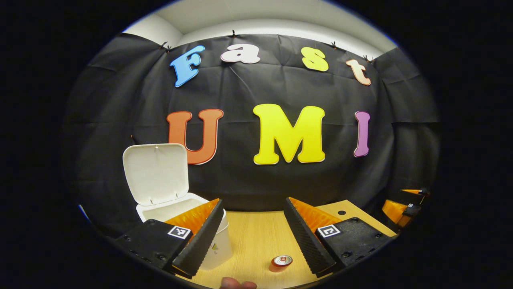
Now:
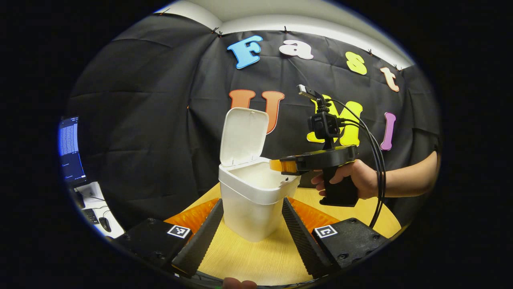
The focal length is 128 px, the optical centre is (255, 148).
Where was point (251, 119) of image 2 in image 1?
[159, 154]
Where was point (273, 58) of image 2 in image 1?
[214, 68]
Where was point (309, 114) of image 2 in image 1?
[253, 132]
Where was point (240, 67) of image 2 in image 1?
[178, 85]
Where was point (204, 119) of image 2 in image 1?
hidden
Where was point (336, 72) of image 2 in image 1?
[289, 74]
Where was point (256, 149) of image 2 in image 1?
[179, 185]
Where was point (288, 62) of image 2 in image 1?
[229, 70]
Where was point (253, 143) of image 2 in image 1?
[171, 179]
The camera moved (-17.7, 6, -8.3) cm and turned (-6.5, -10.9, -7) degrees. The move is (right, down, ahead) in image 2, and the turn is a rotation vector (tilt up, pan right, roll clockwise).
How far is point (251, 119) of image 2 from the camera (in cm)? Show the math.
Match in image 1: (159, 154)
Lens distortion: too large to triangulate
Estimated depth ≈ 37.5 cm
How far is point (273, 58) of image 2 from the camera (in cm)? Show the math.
Match in image 1: (214, 68)
Lens distortion: too large to triangulate
Estimated depth ≈ 61.2 cm
